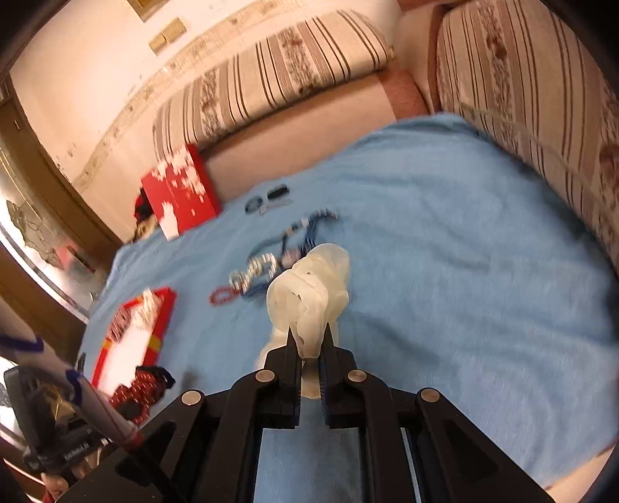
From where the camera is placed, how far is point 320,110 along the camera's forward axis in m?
0.50

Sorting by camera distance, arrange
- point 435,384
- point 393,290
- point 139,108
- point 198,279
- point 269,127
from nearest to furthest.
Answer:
point 435,384
point 393,290
point 198,279
point 269,127
point 139,108

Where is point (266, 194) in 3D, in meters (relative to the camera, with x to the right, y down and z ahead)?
(-0.095, -0.176, 0.556)

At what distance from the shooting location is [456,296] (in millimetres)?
207

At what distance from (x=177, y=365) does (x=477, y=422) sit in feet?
1.32

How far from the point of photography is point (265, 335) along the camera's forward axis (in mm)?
293

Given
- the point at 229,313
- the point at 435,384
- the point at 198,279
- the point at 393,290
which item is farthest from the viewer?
the point at 198,279

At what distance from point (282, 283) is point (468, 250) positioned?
0.719 feet

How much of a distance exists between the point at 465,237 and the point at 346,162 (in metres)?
0.34

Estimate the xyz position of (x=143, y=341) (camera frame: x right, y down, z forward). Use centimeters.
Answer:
(-34.2, 15.6, 39.6)

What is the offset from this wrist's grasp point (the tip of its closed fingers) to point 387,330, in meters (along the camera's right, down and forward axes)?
(0.080, 0.027, 0.094)

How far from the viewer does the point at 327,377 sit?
0.266 feet

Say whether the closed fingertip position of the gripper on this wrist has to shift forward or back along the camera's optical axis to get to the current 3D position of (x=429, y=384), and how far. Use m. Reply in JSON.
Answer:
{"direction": "forward", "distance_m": 0.038}

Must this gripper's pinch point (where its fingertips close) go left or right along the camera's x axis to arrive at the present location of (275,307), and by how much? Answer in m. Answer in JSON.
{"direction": "left", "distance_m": 0.021}

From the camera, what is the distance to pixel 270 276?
0.36 meters

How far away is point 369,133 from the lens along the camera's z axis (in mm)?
518

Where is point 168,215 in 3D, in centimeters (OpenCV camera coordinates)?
(-42.5, -15.9, 63.7)

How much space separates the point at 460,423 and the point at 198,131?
0.73 metres

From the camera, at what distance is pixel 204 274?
1.480 feet

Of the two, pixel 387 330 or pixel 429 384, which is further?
pixel 387 330

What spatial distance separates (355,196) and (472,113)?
32.9cm

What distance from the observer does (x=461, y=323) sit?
0.609 feet

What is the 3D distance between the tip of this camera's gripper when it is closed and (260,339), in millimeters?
183

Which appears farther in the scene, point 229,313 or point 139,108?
point 139,108

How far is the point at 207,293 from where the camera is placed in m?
0.41

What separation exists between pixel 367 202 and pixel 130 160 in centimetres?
118.2

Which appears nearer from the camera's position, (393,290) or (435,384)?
(435,384)
